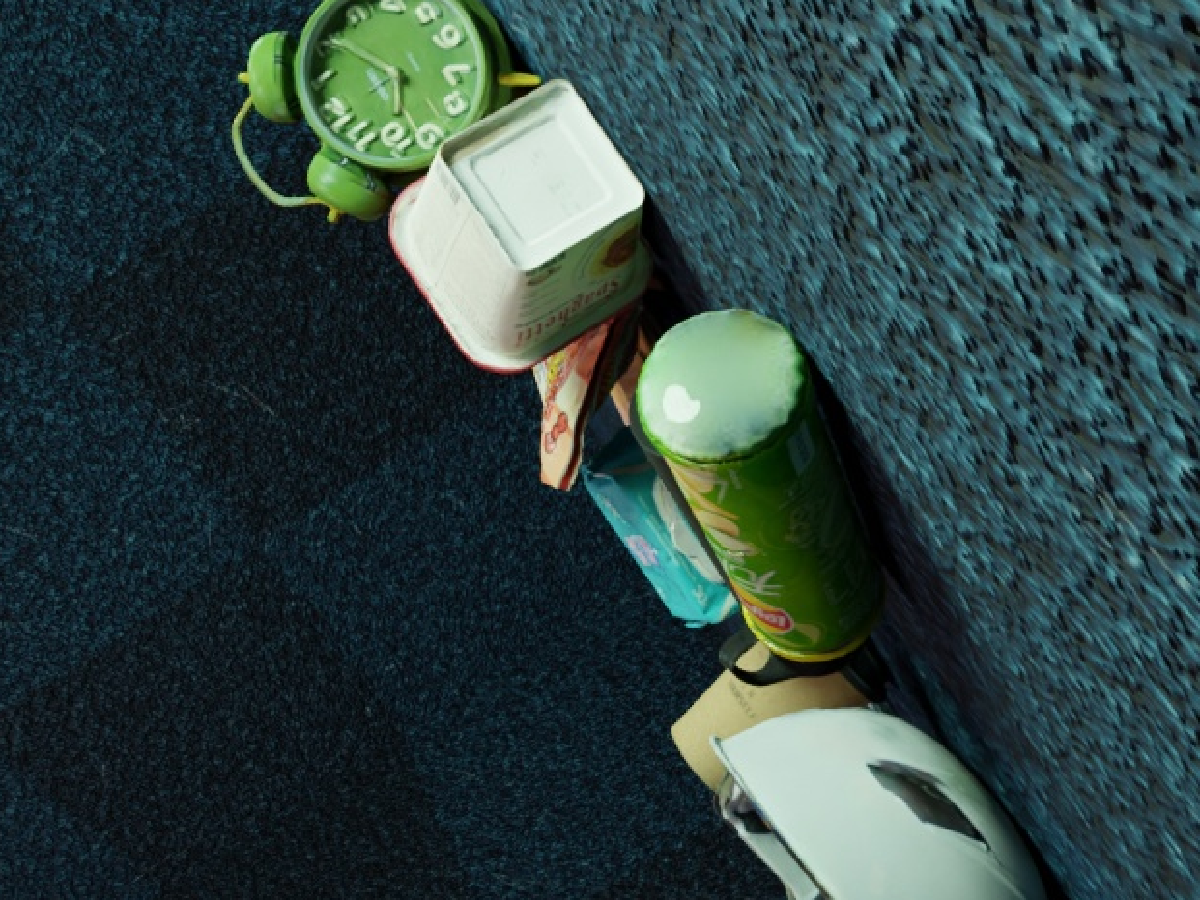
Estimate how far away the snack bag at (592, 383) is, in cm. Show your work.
Opposite edges: (638, 301), (542, 483)
Real size across the view ≈ 12.3 cm
Size in the image = √((638 - 542)² + (483 - 301)²) = 206 px
Focal length ≈ 1770 px
Distance = focal length × real size / size in the image = 1770 × 12.3 / 206 = 105.7 cm
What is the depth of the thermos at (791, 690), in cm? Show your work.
Opposite edges: (681, 756), (874, 650)
Real size across the view ≈ 14.5 cm
Size in the image = √((874 - 681)² + (756 - 650)²) = 220 px
Distance = focal length × real size / size in the image = 1770 × 14.5 / 220 = 116.7 cm
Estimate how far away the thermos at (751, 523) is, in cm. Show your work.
Opposite edges: (651, 438), (856, 652)
Real size across the view ≈ 15.6 cm
Size in the image = √((856 - 651)² + (652 - 438)²) = 296 px
Distance = focal length × real size / size in the image = 1770 × 15.6 / 296 = 93.3 cm
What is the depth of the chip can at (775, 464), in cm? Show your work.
Opposite edges: (693, 315), (820, 662)
Real size across the view ≈ 16.4 cm
Size in the image = √((820 - 693)² + (662 - 315)²) = 370 px
Distance = focal length × real size / size in the image = 1770 × 16.4 / 370 = 78.5 cm
